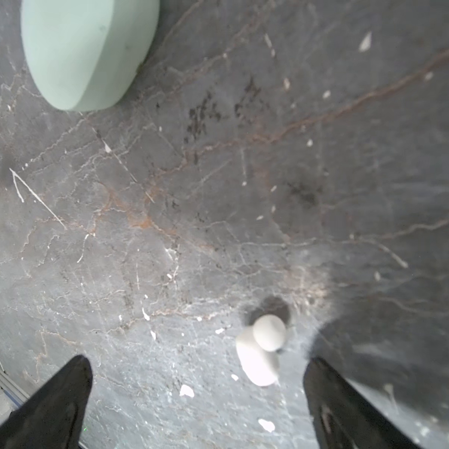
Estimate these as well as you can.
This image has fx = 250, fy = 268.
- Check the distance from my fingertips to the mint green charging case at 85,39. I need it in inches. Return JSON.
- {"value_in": 4.4}
